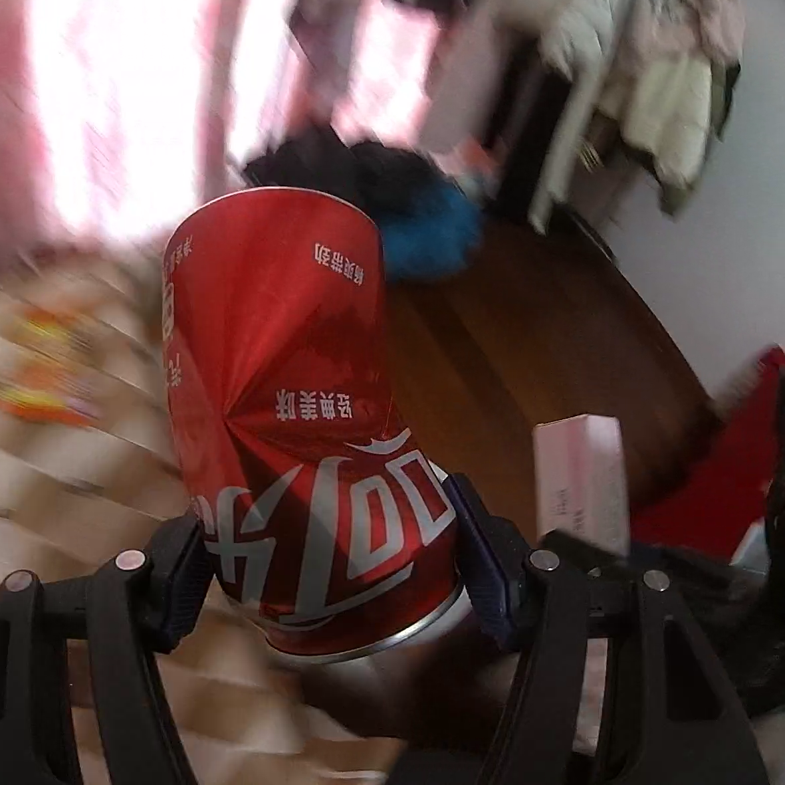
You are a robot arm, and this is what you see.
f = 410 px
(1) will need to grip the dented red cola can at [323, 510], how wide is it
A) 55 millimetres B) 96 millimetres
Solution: A) 55 millimetres
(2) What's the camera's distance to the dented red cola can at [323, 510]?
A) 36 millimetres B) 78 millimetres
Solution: B) 78 millimetres
